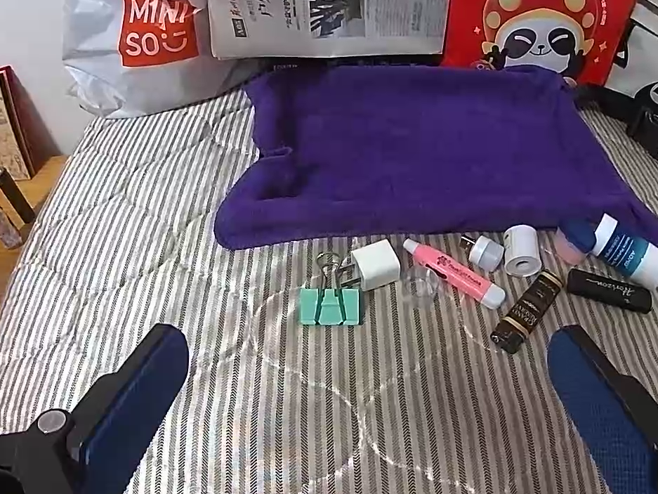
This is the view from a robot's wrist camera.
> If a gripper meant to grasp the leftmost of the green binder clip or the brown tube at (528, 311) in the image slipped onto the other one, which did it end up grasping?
the brown tube
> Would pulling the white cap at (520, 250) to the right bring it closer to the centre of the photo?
no
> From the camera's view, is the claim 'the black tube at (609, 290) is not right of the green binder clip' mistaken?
yes
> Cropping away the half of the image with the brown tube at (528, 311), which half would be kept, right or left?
left
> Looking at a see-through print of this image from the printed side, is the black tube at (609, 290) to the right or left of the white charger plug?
right
